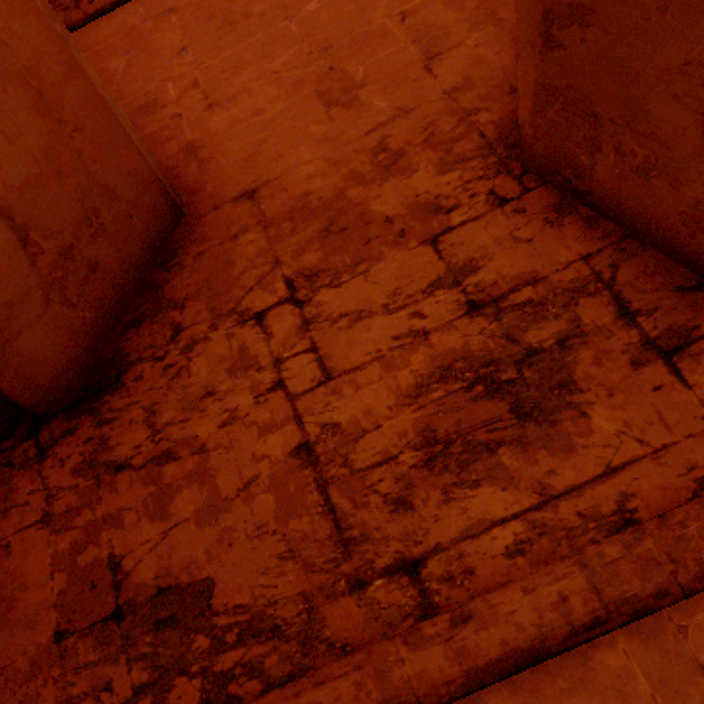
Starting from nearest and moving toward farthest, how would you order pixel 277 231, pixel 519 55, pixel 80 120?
pixel 519 55, pixel 80 120, pixel 277 231

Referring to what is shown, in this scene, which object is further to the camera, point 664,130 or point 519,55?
point 519,55

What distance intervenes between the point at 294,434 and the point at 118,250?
1.80m

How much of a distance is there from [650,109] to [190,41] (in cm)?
444

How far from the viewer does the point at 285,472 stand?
334 centimetres

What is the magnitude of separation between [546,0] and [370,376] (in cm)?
199

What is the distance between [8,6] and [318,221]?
2010mm

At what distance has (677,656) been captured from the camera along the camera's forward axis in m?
2.45

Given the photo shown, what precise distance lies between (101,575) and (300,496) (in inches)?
47.3

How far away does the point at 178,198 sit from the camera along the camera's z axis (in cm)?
467

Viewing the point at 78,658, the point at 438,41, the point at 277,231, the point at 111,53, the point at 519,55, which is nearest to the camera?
the point at 78,658

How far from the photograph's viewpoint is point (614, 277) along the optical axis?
135 inches

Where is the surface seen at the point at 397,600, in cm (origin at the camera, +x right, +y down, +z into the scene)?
(21, 118, 284)

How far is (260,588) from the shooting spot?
9.95 ft

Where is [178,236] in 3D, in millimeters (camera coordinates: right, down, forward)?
(-1263, -817, 4542)

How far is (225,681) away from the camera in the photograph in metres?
2.84

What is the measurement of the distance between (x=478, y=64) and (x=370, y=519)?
338 centimetres

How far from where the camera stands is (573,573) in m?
2.68

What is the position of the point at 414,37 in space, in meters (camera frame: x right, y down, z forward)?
(0.48, -2.40, 4.98)

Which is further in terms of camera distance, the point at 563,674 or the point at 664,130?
the point at 664,130

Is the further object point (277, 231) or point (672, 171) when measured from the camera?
point (277, 231)

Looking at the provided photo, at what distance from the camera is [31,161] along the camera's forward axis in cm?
346

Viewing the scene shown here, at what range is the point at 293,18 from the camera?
5.58 meters
